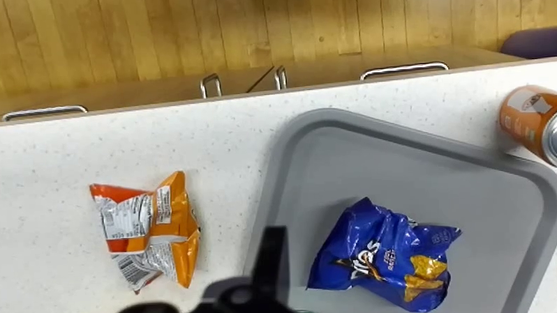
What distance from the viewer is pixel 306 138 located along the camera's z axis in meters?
0.506

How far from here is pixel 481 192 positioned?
19.73 inches

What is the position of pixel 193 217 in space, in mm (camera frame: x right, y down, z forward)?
(-83, 60, 511)

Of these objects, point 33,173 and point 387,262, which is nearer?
point 387,262

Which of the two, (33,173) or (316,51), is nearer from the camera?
(33,173)

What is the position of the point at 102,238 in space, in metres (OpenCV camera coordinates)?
(-0.182, 0.086, 0.550)

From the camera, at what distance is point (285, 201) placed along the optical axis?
0.523 m

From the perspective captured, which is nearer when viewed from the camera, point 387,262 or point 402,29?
point 387,262

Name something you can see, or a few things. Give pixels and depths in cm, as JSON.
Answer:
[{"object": "grey tray", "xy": [436, 178], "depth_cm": 50.2}]

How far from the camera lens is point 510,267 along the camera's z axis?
51.7 cm

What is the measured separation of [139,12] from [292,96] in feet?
3.305

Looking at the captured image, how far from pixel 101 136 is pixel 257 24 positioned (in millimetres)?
921

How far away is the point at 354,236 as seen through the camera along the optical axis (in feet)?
1.591

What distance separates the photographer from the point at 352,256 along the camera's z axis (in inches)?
18.89

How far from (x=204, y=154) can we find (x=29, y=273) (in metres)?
0.234

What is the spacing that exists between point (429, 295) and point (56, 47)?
1.254 metres

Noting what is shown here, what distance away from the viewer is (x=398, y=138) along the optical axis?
0.494 metres

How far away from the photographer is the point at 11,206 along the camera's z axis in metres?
0.547
